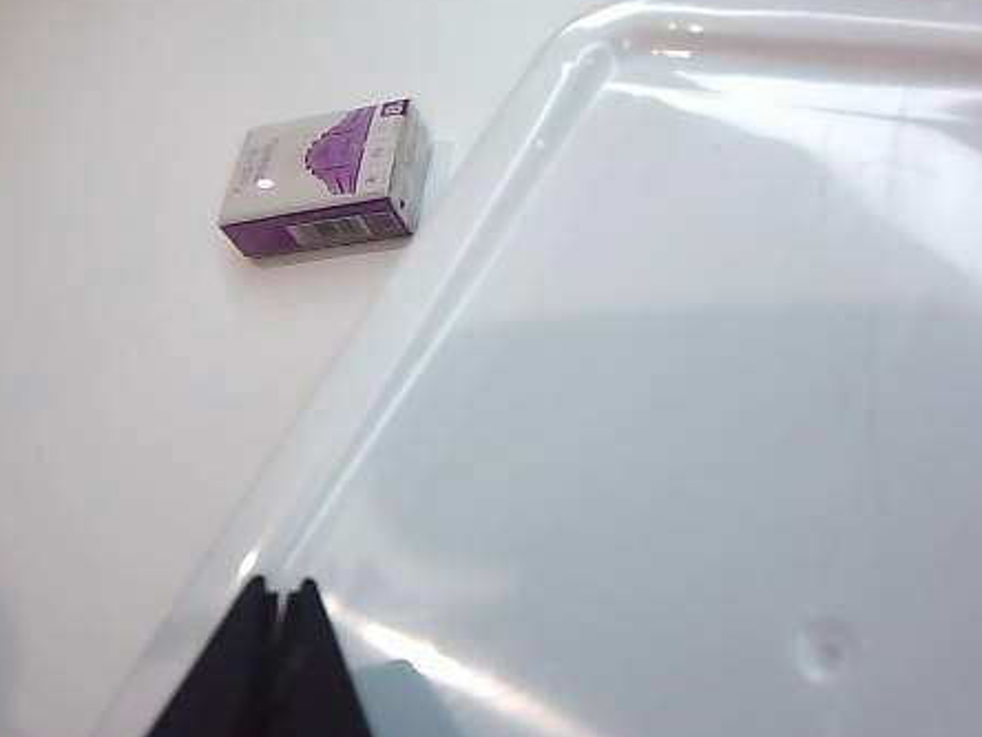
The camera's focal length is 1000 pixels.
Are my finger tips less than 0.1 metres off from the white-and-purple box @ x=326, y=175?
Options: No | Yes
No
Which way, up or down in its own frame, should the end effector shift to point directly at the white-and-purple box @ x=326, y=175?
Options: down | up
down
